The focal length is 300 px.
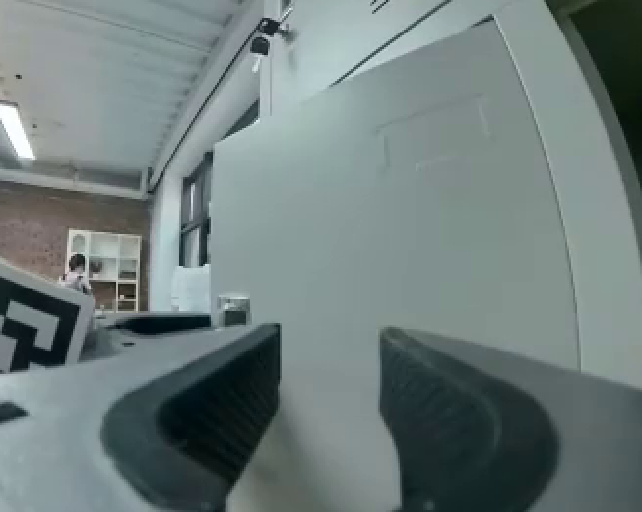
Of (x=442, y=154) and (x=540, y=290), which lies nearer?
(x=540, y=290)

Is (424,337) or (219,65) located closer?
(424,337)

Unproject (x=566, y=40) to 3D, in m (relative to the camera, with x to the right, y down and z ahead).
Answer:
(0.120, -0.097, 0.093)

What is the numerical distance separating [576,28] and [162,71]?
8.706 feet

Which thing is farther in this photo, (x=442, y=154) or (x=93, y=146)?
(x=93, y=146)

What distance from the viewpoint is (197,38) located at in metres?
1.63

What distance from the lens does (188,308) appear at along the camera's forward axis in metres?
1.39

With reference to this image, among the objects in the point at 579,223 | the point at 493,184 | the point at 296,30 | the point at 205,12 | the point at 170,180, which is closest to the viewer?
the point at 579,223

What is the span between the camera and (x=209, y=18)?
1473 millimetres

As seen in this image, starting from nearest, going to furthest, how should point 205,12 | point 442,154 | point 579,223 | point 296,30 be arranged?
point 579,223 → point 442,154 → point 296,30 → point 205,12

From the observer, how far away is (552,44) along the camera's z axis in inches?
3.84

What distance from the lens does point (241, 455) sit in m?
0.10

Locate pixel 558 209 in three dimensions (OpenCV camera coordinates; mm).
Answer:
(105, -16, 110)

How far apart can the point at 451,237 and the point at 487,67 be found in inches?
3.79

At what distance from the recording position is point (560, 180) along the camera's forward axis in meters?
0.11

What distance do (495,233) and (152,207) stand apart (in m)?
4.57

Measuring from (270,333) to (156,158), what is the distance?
414.0 centimetres

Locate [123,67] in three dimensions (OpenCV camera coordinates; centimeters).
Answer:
(-158.6, -138.2, 178.2)

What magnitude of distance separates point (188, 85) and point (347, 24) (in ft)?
8.38

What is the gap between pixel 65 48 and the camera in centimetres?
143.0

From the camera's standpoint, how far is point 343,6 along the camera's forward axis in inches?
8.62

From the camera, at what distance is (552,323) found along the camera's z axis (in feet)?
0.38

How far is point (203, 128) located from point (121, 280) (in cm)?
254.0
